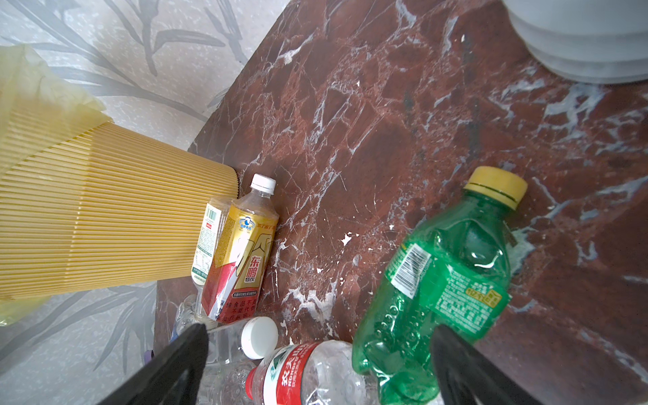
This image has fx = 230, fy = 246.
If a waterline drawn on the image rose steadily from its bottom edge, which of the yellow cap at x=493, y=182 or the green bottle at x=446, y=280 would it reach last? the yellow cap
If the goal is to get the green bottle at x=446, y=280 nearer the photo's vertical midline, should I tap its left or right side? right
